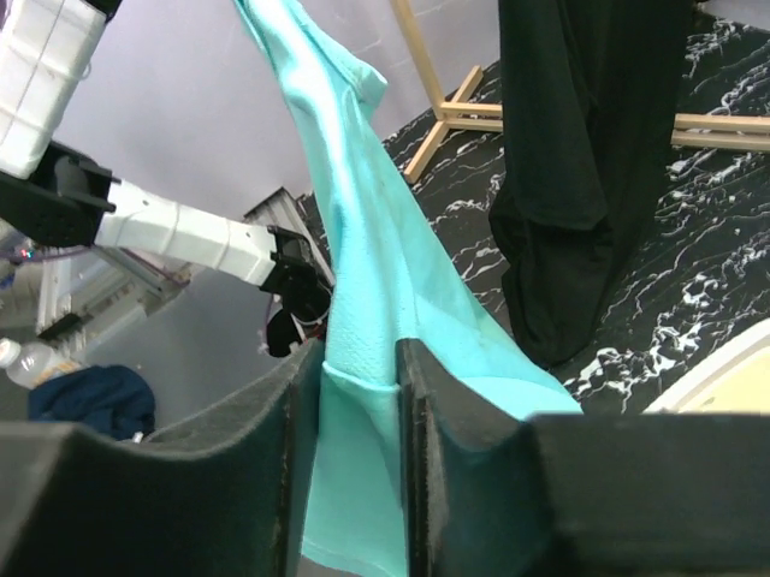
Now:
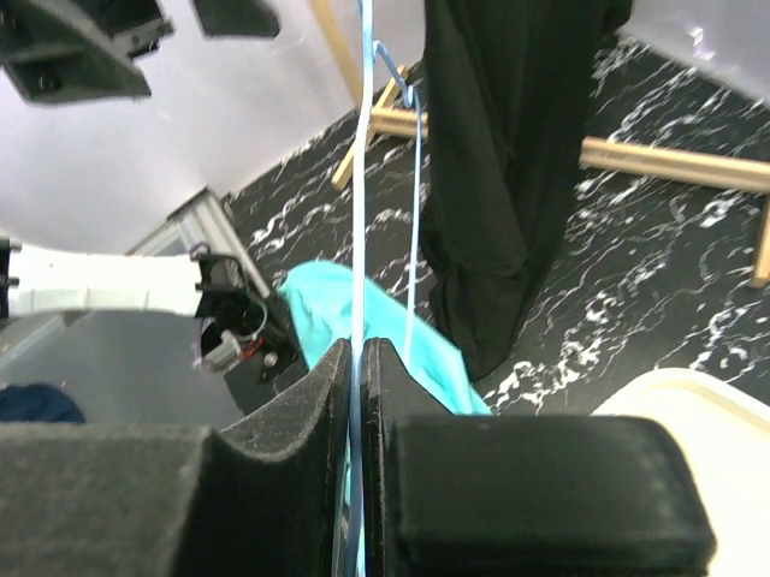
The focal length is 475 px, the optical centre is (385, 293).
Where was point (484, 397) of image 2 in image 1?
[563, 384]
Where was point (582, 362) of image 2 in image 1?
[679, 348]
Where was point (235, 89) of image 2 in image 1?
hidden
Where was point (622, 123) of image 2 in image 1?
[722, 100]
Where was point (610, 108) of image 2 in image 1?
[706, 87]
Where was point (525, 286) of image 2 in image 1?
[609, 269]
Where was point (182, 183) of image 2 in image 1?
[260, 181]
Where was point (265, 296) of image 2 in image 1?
[331, 285]
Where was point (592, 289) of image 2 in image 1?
[689, 270]
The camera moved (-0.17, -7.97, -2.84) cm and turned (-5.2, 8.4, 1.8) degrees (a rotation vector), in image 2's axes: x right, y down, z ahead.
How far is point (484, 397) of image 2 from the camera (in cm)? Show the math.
Match in image 1: (563, 384)
Lens distortion: small
Without the rotation = (563, 384) rotated by (5.2, -8.4, -1.8) degrees = (487, 333)
Parallax in y = 333 − 397 = -64 px
Pixels from centre = 333 − 293 = 40 px
Depth = (focal length × move down − pixels from centre × move ahead) ÷ parallax = (475 × (-7.97) − 40 × (-2.84)) ÷ (-64) = (-3785.75 − (-113.6)) ÷ (-64) = -3672.15 ÷ (-64) = 57.4 cm
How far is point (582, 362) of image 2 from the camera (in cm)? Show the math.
Match in image 1: (679, 348)
Lens distortion: small
Without the rotation = (679, 348) rotated by (5.2, -8.4, -1.8) degrees = (590, 295)
Parallax in y = 295 − 362 = -67 px
Pixels from centre = 295 − 293 = 2 px
Depth = (focal length × move down − pixels from centre × move ahead) ÷ parallax = (475 × (-7.97) − 2 × (-2.84)) ÷ (-67) = (-3785.75 − (-5.68)) ÷ (-67) = -3780.07 ÷ (-67) = 56.4 cm
